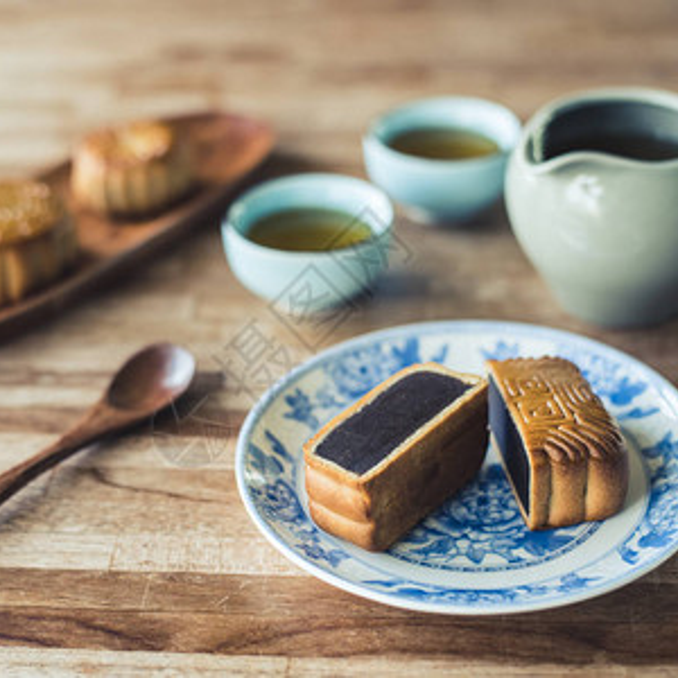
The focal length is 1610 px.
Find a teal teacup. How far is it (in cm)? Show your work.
Position in the image: (308, 265)
Opposite edges: (227, 256), (392, 227)
Size in pixels = sqrt((392 - 227)^2 + (256 - 227)^2) = 168 px
Physical size: about 6.7 cm
Depth = focal length * physical size / size in pixels = 1610 * 6.7 / 168 = 64.2 cm
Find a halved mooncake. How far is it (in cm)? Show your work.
Position in the image: (396, 455)
Opposite edges: (317, 523), (482, 378)
Size in pixels = sqrt((482 - 317)^2 + (523 - 378)^2) = 220 px
Physical size: about 7.3 cm
Depth = focal length * physical size / size in pixels = 1610 * 7.3 / 220 = 53.4 cm
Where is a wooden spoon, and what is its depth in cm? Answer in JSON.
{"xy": [98, 423], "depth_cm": 59.4}
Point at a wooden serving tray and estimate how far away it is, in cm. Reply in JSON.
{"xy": [93, 263], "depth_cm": 69.0}
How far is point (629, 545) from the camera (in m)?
0.524
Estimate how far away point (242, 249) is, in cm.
64.6
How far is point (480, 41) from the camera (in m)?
0.907
